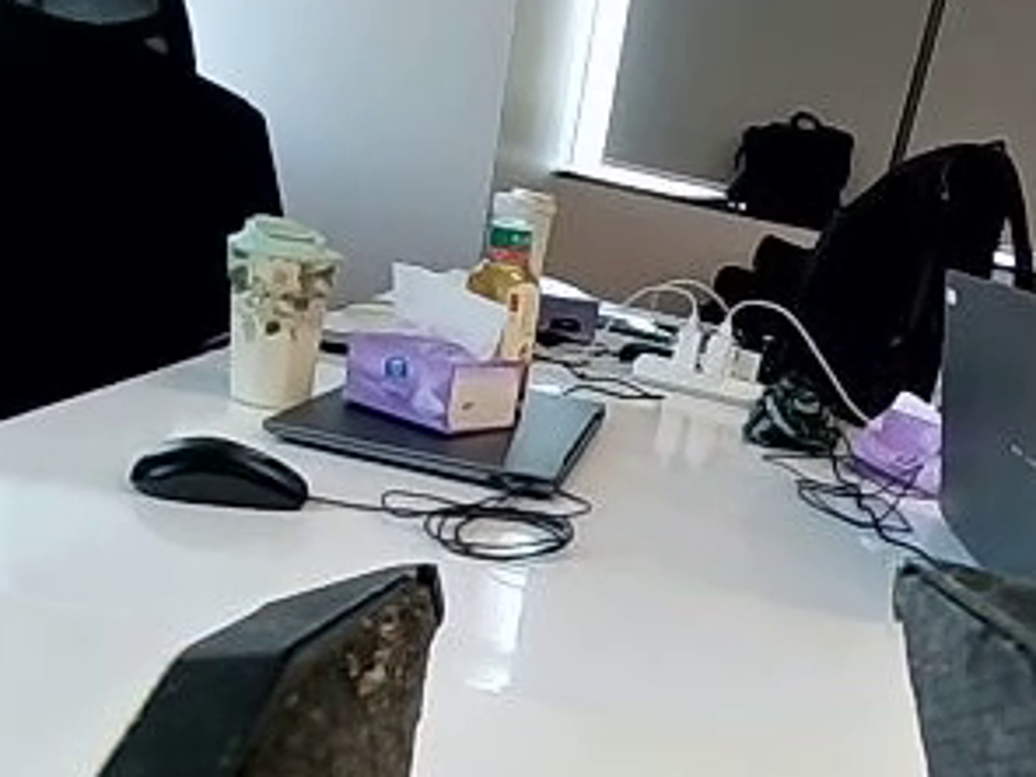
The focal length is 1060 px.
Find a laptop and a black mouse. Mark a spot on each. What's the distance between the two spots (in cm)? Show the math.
Laptop: pixel (523, 456), depth: about 85.9 cm
Black mouse: pixel (197, 470), depth: about 67.5 cm
Difference across the image: about 18.7 cm
Depth difference = 85.9 - 67.5 = 18.4 cm
Straight-line distance = sqrt(difference across the image^2 + depth difference^2) = sqrt(18.7^2 + 18.4^2) = 26.2 cm
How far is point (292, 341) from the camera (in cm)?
88.0
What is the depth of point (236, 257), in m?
0.86
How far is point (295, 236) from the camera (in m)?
0.88
